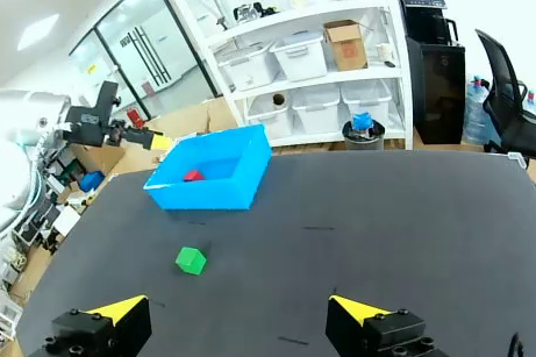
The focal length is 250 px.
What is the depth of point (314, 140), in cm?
152.8
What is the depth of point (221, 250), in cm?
38.0
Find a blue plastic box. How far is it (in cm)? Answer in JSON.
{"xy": [222, 151], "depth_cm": 54.2}
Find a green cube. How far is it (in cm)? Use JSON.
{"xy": [191, 259], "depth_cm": 35.1}
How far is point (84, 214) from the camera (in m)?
0.699
